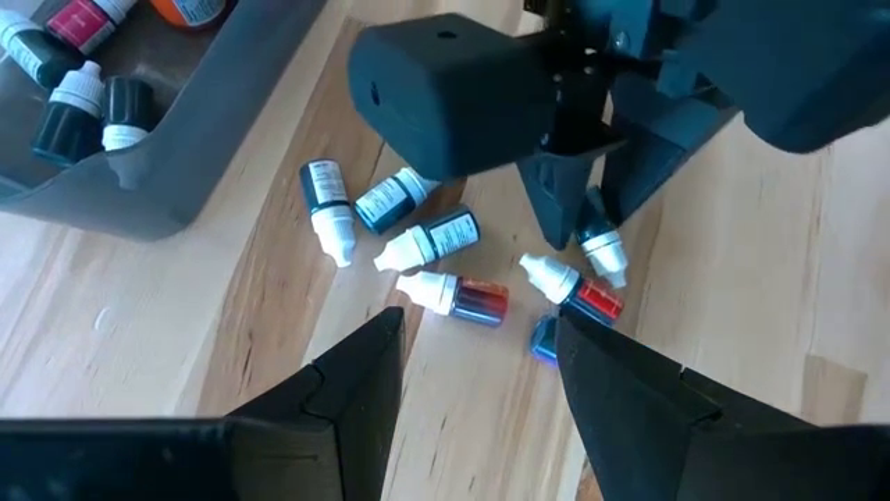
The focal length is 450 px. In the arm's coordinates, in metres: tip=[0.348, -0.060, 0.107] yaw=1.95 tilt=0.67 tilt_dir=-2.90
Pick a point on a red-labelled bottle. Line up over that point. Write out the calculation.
Red-labelled bottle: pixel (470, 299)
Going straight down, the gripper lands at: (448, 365)
Gap right in the image ≈ 0.007 m
Gap up in the image ≈ 0.026 m
Image right, in the arm's axes = (cos(yaw), sin(yaw)) = (cos(1.95), sin(1.95)) = (-0.370, 0.929)
Image up, in the arm's axes = (-sin(yaw), cos(yaw)) = (-0.929, -0.370)
Move = gap right * image right + gap up * image up = 0.007 * (-0.370, 0.929) + 0.026 * (-0.929, -0.370) = (-0.027, -0.003) m
New position = tip + move = (0.348, -0.060) + (-0.027, -0.003) = (0.321, -0.063) m
Distance to move = sqrt((-0.027)^2 + (-0.003)^2) = 0.027 m
Lined up to begin with (within 0.02 m)? 0.027 >= 0.02, so no
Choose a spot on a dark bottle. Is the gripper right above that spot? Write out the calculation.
Dark bottle: pixel (66, 141)
Going straight down, the gripper lands at: (448, 365)
Gap right in the image ≈ -0.172 m
Gap up in the image ≈ 0.093 m
Image right, in the arm's axes = (cos(yaw), sin(yaw)) = (cos(1.95), sin(1.95)) = (-0.370, 0.929)
Image up, in the arm's axes = (-sin(yaw), cos(yaw)) = (-0.929, -0.370)
Move = gap right * image right + gap up * image up = -0.172 * (-0.370, 0.929) + 0.093 * (-0.929, -0.370) = (-0.023, -0.194) m
New position = tip + move = (0.348, -0.060) + (-0.023, -0.194) = (0.325, -0.254) m
Distance to move = sqrt((-0.023)^2 + (-0.194)^2) = 0.195 m
Lined up (within 0.02 m)? 0.195 >= 0.02, so no
